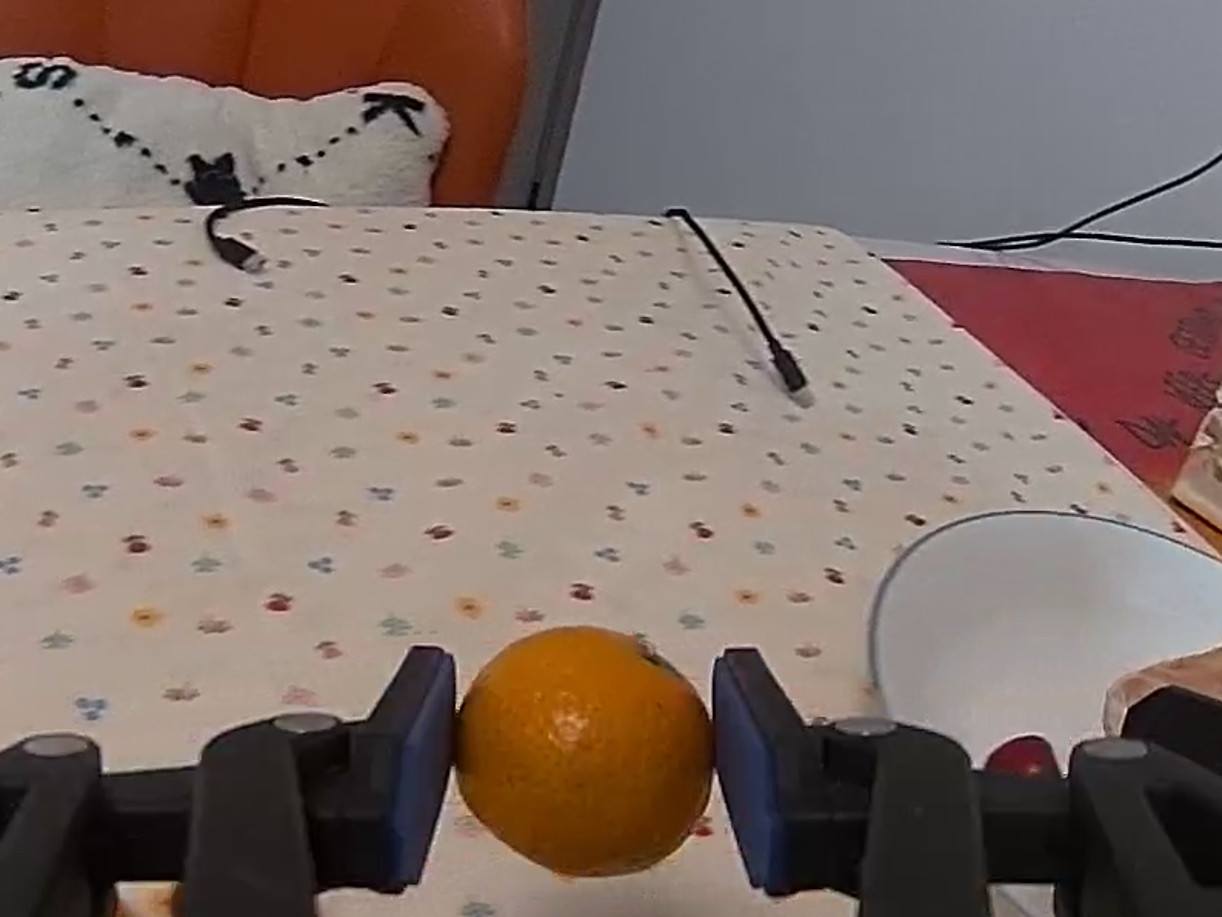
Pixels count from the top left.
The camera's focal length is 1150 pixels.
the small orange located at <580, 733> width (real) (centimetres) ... 3
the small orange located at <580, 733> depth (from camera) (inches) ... 5
